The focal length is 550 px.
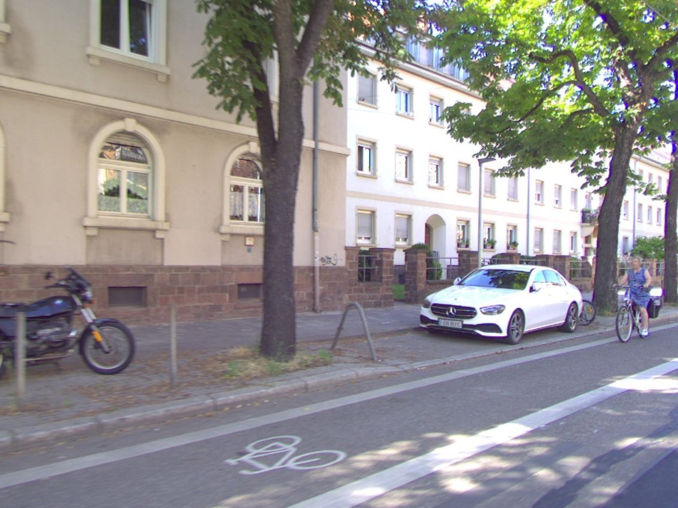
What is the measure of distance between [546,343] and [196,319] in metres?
6.94

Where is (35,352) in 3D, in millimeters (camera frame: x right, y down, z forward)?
(-3324, 1041, 5725)

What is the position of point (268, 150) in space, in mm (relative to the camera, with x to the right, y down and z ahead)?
(-992, -1392, 7717)

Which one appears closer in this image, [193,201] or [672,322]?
[193,201]

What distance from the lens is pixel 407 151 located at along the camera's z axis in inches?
1063

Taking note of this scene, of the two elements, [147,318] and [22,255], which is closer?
[22,255]

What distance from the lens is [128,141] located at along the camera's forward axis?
33.9 ft

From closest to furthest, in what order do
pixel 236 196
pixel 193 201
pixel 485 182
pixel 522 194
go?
pixel 193 201 < pixel 236 196 < pixel 485 182 < pixel 522 194

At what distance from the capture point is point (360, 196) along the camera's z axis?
24296 millimetres

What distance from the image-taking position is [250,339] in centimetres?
900

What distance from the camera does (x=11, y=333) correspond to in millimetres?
5587

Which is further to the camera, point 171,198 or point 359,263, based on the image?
point 359,263

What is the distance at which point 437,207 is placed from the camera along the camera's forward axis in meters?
28.6

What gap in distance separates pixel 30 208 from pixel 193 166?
3.40m

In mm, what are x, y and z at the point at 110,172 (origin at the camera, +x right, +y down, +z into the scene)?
(-4360, -1511, 10157)

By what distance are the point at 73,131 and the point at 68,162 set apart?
1.77ft

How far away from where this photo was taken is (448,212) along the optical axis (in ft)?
96.1

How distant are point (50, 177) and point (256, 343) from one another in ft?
15.4

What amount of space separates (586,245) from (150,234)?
3838cm

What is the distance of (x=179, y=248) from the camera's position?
11048mm

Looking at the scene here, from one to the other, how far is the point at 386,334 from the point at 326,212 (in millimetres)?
4160

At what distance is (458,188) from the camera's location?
98.5 feet

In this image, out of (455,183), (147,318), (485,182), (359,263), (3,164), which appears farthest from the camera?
(485,182)
